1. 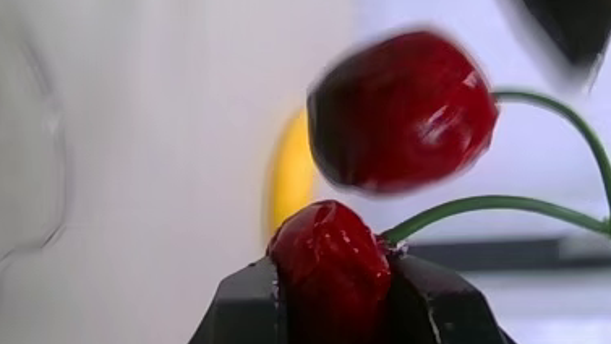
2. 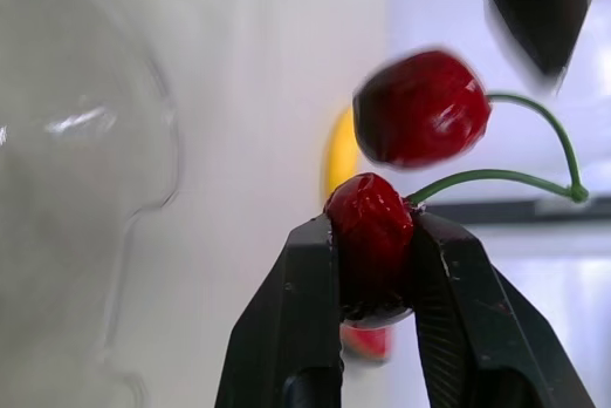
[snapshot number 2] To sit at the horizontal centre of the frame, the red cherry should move left.
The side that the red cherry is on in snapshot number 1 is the right.
